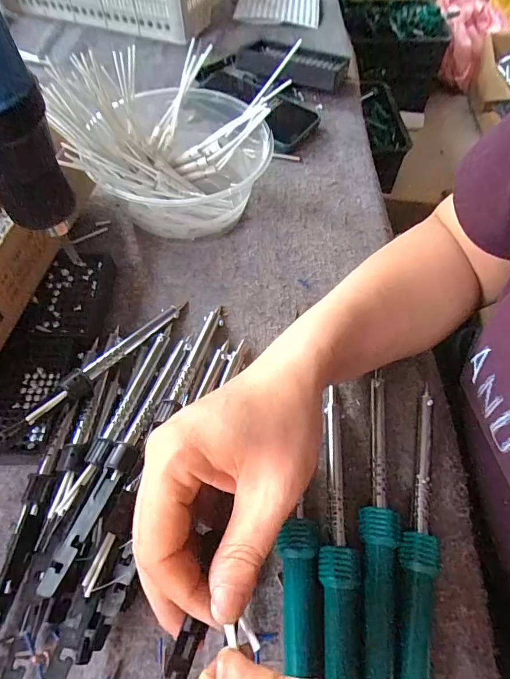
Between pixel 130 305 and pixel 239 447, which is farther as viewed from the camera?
pixel 130 305

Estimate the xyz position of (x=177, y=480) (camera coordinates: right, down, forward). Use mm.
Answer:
(-34, 62, 172)

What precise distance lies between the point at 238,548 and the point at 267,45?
0.661 metres

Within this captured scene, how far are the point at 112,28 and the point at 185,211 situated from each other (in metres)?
0.469

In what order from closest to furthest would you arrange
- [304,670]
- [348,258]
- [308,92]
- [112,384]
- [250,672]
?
[250,672] < [304,670] < [112,384] < [348,258] < [308,92]

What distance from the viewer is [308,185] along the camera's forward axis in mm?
440

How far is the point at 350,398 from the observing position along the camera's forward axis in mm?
310

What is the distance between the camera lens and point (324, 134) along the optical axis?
1.587ft

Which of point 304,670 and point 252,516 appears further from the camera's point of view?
point 304,670

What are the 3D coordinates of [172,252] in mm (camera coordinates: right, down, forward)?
(-80, -84, 382)

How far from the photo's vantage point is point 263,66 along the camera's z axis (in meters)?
0.518

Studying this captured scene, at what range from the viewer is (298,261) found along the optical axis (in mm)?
382

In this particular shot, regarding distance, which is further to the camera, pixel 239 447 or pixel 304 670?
pixel 304 670

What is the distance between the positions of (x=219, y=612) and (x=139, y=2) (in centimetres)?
75.0

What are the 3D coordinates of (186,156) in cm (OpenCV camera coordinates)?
(-7.0, -18.9, 40.5)

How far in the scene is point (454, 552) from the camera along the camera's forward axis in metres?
0.260

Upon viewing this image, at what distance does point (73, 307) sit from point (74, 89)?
0.191m

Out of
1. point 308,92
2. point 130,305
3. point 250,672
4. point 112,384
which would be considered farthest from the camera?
point 308,92

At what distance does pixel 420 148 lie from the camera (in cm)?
146.7

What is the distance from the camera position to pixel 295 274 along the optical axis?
14.70 inches

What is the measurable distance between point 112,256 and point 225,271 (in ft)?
0.350

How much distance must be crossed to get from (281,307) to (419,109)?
1.423 meters

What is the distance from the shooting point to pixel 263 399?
0.630ft
